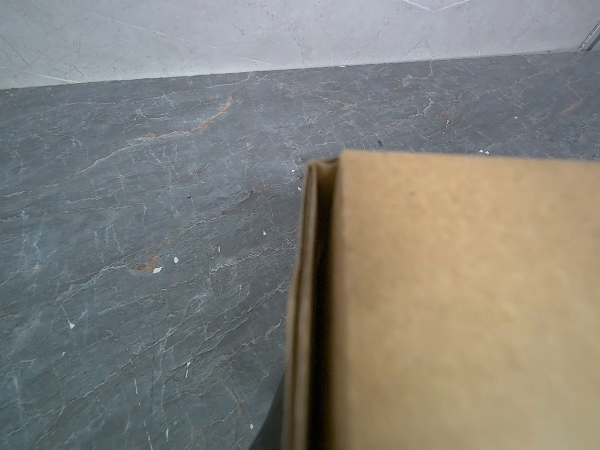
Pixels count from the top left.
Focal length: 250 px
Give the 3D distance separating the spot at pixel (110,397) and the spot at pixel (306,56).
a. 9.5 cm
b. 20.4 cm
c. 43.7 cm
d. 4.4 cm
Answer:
c
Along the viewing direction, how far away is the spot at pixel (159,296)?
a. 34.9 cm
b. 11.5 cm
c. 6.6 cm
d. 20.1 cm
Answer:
d
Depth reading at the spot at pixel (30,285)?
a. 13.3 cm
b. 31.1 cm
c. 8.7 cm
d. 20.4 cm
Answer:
d
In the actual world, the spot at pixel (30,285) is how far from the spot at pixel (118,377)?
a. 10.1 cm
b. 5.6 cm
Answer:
a
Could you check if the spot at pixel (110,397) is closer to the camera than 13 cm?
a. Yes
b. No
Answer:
b
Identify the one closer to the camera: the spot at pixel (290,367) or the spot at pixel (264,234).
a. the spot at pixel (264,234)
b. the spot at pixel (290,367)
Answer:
b
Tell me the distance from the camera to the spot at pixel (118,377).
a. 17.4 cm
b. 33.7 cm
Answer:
a
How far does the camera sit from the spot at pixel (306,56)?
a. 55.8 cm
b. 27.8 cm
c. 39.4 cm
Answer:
c
